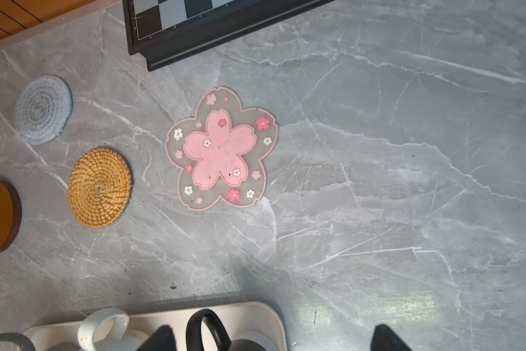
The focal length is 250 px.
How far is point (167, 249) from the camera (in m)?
0.326
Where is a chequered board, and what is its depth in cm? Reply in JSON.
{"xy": [233, 4], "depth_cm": 30.0}
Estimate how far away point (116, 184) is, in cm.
34.7
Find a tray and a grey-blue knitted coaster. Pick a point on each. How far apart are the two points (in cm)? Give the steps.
Tray: at (245, 307), depth ≈ 28.7 cm
Grey-blue knitted coaster: at (43, 109), depth ≈ 38.9 cm
Gap in the image plane ≈ 40.9 cm
Depth gap = 38.9 − 28.7 = 10.2 cm
Straight-line distance = √(gap in the image plane² + depth gap²) = √(40.9² + 10.2²) = 42.2 cm
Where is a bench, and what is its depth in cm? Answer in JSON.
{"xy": [425, 173], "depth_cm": 27.0}
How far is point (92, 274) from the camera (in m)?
0.347
